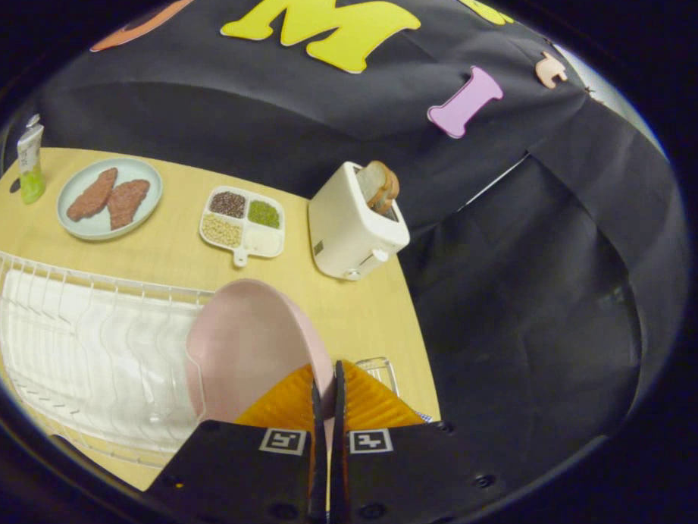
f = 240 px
The wooden table seen at (x=173, y=250) appears at a camera distance of 31.9 cm.
From where the picture was taken, point (x=485, y=368) is about 64.9 cm away.
Measured from the camera, point (x=134, y=327) is 22.1 cm away.
Of point (x=527, y=183) and point (x=174, y=268), the shallower in depth is point (x=174, y=268).
A string stretched from the wooden table seen at (x=173, y=250) to point (x=134, y=327) would measure 15.8 cm.
Measured point to point, point (x=286, y=415) and point (x=174, y=268) are 33.7 cm apart.
Weighing point (x=308, y=114) against point (x=286, y=415) for camera distance, the nearer is point (x=286, y=415).
In the real scene, point (x=527, y=183) and point (x=308, y=114) are separated by 74.6 cm, point to point.
